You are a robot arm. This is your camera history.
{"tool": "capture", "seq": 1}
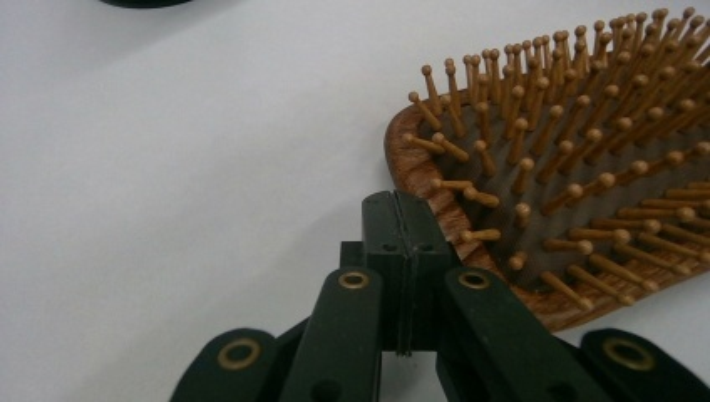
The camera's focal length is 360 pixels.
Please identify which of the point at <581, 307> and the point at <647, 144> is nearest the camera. the point at <581, 307>
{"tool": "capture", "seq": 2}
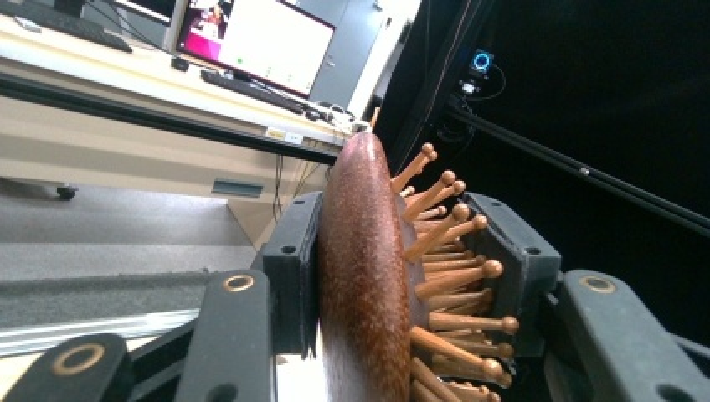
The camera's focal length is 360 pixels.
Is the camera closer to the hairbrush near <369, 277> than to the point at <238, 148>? yes
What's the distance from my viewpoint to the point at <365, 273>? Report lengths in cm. about 6.9 centimeters
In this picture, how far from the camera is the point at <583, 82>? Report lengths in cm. about 115.4 centimeters
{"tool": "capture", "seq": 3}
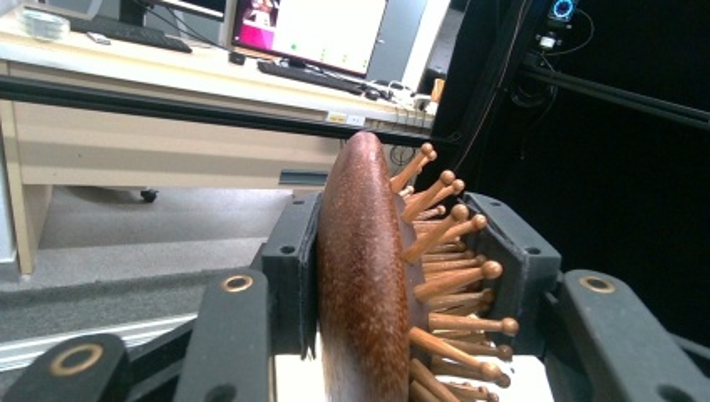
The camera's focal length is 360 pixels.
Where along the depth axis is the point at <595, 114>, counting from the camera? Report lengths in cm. about 116.0 centimeters
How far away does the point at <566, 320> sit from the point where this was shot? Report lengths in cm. about 6.6 centimeters
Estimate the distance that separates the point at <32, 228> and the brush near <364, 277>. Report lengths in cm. about 154.4 centimeters
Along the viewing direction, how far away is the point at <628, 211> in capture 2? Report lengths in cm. about 101.9 centimeters
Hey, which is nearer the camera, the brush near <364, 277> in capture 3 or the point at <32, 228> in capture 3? the brush near <364, 277> in capture 3
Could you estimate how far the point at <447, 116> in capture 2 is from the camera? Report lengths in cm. about 145.4 centimeters
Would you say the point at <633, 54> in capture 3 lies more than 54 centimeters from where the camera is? yes
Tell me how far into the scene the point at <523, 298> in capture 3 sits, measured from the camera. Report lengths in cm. about 7.6 centimeters
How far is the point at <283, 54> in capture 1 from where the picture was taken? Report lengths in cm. about 16.3 centimeters
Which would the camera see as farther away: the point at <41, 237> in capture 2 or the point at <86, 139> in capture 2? the point at <41, 237> in capture 2
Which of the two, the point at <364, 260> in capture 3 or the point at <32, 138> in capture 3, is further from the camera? the point at <32, 138> in capture 3
